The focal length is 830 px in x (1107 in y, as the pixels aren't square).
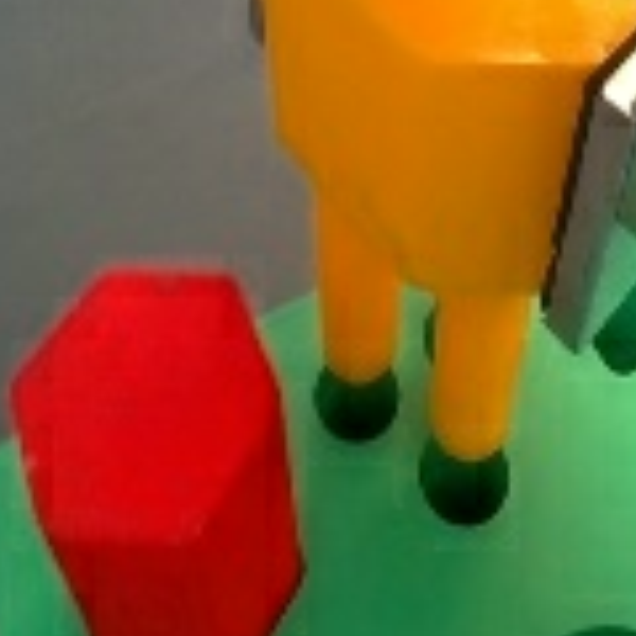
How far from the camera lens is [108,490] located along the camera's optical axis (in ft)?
0.48

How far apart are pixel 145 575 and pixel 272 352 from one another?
0.262 ft

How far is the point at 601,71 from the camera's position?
11.6 centimetres

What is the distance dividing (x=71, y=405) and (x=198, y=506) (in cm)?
3.0

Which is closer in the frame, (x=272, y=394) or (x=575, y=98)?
(x=575, y=98)

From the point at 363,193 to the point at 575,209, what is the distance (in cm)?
3.8

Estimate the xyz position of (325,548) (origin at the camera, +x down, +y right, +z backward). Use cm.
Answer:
(4.0, 0.2, -19.4)

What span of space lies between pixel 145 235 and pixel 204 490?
17.9cm

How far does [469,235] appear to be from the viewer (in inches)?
5.59

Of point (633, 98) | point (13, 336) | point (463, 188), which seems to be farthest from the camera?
point (13, 336)

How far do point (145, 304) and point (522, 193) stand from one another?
0.08 m

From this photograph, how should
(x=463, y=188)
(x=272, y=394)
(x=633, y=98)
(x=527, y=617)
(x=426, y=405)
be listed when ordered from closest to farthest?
(x=633, y=98)
(x=463, y=188)
(x=272, y=394)
(x=527, y=617)
(x=426, y=405)

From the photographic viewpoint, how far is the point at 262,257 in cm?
30.7

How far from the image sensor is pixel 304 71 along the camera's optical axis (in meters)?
0.15

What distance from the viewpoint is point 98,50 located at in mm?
370

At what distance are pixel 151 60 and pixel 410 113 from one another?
0.846ft

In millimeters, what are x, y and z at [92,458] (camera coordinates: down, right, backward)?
(19, -40, -150)

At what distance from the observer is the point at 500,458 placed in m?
0.20

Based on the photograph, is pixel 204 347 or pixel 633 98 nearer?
pixel 633 98

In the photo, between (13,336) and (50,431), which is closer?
(50,431)

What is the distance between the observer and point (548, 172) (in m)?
0.13

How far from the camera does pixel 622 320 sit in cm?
24.0

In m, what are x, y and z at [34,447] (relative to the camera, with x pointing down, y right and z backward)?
(0.017, -0.050, -0.152)
